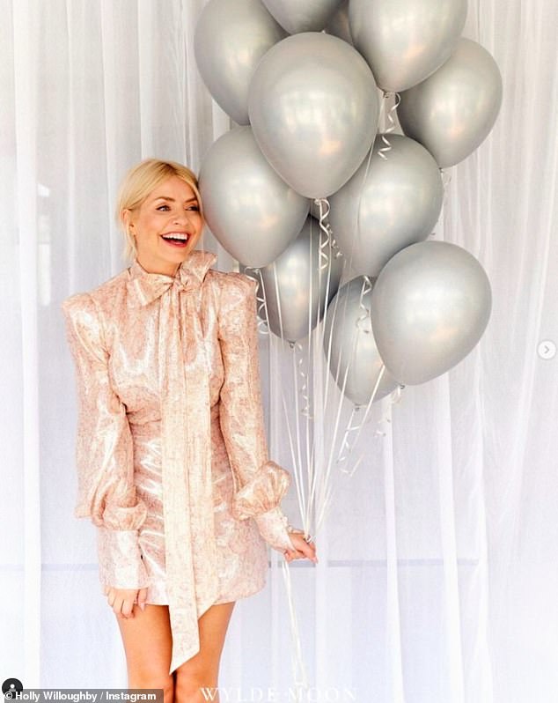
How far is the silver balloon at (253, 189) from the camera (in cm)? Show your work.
Edge pixels: (208, 150), (288, 247)
Real size ~ 23.0 cm
Apparent size = sqrt((288 - 208)**2 + (247 - 150)**2) = 126 px
Focal length ~ 870 px
Distance from the camera = focal length * real size / apparent size = 870 * 23.0 / 126 = 158.8 cm
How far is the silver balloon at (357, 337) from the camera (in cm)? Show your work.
Edge pixels: (340, 287), (369, 404)
Real size ~ 23.9 cm
Apparent size = sqrt((369 - 340)**2 + (404 - 287)**2) = 121 px
Distance from the camera = focal length * real size / apparent size = 870 * 23.9 / 121 = 171.8 cm
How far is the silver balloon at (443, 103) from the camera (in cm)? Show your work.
Edge pixels: (407, 136), (493, 58)
Real size ~ 22.0 cm
Apparent size = sqrt((493 - 407)**2 + (136 - 58)**2) = 116 px
Distance from the camera = focal length * real size / apparent size = 870 * 22.0 / 116 = 165.0 cm
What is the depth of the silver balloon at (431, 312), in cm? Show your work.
Edge pixels: (428, 240), (428, 382)
Real size ~ 24.9 cm
Apparent size = 382 - 240 = 142 px
Distance from the camera = focal length * real size / apparent size = 870 * 24.9 / 142 = 152.6 cm
